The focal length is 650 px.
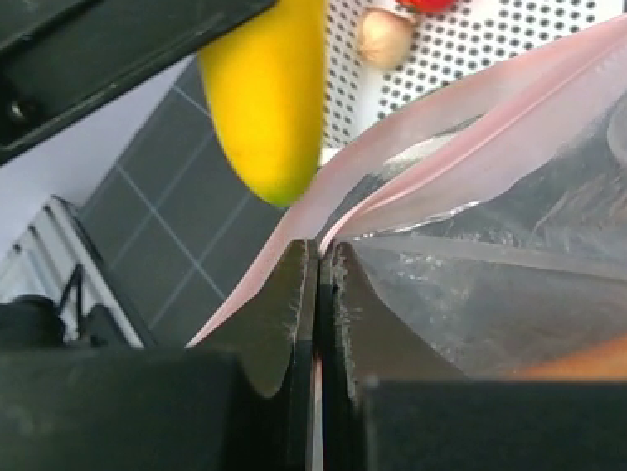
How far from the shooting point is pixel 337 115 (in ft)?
1.622

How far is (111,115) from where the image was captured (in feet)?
2.508

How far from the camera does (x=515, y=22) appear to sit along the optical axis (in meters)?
0.454

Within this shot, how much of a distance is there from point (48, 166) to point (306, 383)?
75.3cm

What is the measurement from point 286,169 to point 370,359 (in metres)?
0.115

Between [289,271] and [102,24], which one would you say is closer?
[289,271]

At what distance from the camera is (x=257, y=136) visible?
17.9cm

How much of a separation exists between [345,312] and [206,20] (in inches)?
3.31

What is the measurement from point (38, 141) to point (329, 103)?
342mm

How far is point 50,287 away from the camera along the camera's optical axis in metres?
0.702

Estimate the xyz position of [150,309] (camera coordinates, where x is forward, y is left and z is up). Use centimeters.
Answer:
(59.3, 14.6, -6.5)

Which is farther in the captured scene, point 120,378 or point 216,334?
point 216,334

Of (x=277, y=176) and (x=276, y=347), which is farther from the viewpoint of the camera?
(x=277, y=176)

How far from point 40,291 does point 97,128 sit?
196mm

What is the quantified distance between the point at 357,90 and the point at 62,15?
0.380 meters

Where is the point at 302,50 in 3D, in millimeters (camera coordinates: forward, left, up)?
(166, 3, 48)

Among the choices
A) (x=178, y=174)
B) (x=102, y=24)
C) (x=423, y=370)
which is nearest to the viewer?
(x=423, y=370)

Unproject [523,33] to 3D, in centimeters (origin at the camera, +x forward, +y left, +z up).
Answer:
(44.6, -14.9, 14.3)

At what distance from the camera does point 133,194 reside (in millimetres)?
680

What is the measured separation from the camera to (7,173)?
2.414 feet

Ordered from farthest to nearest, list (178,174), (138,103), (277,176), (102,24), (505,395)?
(138,103) > (178,174) > (277,176) > (102,24) > (505,395)

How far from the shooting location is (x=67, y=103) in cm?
16.4

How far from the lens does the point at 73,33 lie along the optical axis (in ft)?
0.505
